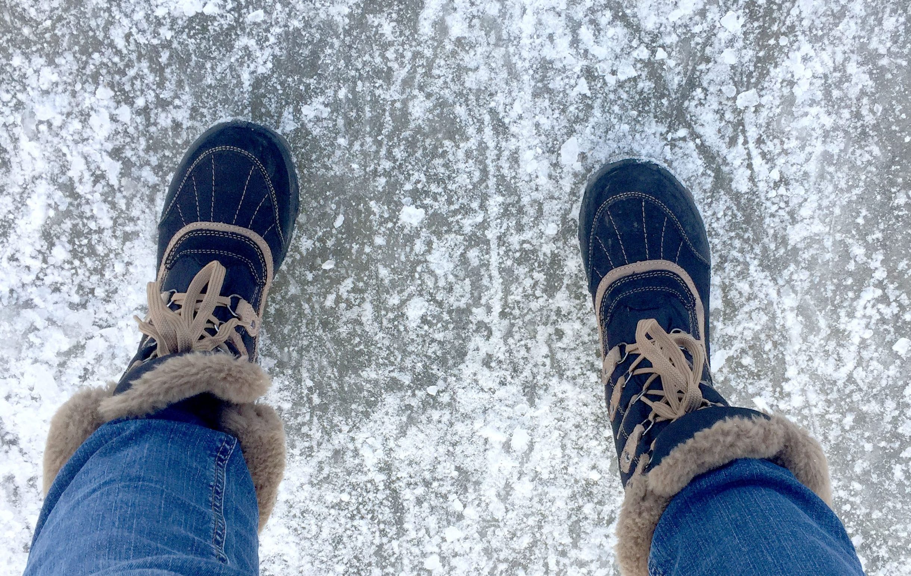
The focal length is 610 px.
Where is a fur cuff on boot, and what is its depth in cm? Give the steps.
Location: (169, 392)
Opposite edges: (58, 410), (281, 421)
Size in the image = √((281 − 58)² + (421 − 410)²) = 223 px
Real size ≈ 16.0 cm
Distance from the camera = focal length × real size / size in the image = 610 × 16.0 / 223 = 43.8 cm
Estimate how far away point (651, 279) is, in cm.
56.2
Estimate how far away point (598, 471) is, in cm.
59.5
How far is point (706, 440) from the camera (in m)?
0.424
